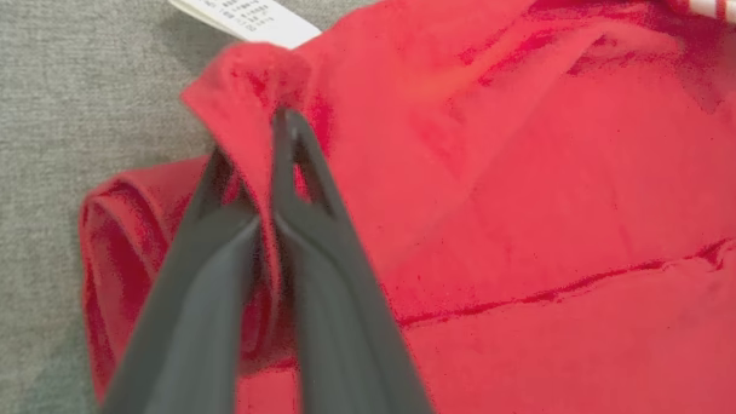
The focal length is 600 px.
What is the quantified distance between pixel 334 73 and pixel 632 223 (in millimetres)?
142

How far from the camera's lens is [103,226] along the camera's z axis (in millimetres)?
117

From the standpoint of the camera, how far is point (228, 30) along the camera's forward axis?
136mm

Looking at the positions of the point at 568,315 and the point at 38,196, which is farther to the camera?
the point at 568,315

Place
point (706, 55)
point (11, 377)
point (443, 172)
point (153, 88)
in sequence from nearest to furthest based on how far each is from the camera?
point (11, 377), point (153, 88), point (443, 172), point (706, 55)

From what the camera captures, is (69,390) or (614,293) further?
(614,293)

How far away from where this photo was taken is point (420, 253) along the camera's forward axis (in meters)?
0.175

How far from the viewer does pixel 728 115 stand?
0.290 meters

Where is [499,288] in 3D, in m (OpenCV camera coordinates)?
(0.037, 0.023, 0.191)

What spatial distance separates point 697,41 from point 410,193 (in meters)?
0.203

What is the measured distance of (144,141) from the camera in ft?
0.420

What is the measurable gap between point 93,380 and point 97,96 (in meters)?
0.059

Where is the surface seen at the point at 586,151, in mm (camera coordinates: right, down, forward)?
(76, -20, 229)

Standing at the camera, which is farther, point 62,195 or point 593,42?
point 593,42

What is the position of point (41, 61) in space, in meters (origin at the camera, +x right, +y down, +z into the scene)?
(-0.070, -0.031, 0.116)

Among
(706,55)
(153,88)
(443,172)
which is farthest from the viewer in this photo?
(706,55)

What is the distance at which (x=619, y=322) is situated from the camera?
0.214 metres

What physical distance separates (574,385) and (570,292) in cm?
2.7

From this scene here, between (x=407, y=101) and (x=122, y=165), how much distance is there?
80mm

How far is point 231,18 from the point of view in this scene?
13.8cm

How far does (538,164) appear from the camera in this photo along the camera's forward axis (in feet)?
0.698

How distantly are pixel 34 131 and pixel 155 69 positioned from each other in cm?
3.2

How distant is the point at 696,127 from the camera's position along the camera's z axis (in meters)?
0.273
